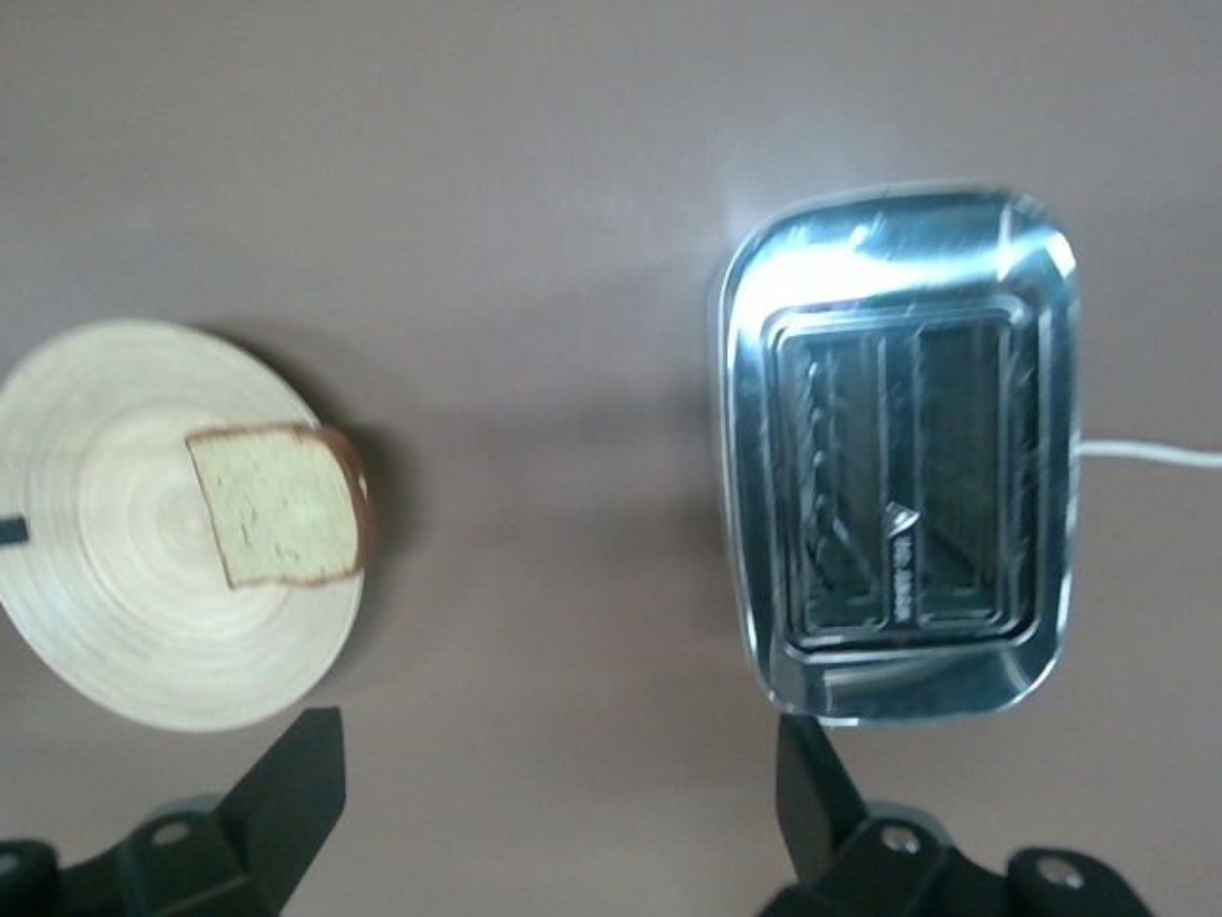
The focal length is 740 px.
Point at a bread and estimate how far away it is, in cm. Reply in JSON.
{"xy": [287, 501], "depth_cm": 53.0}
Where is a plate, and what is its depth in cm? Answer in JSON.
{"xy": [117, 593], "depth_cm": 57.8}
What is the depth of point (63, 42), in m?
0.50
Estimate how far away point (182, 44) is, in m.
0.50
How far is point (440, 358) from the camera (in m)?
0.53
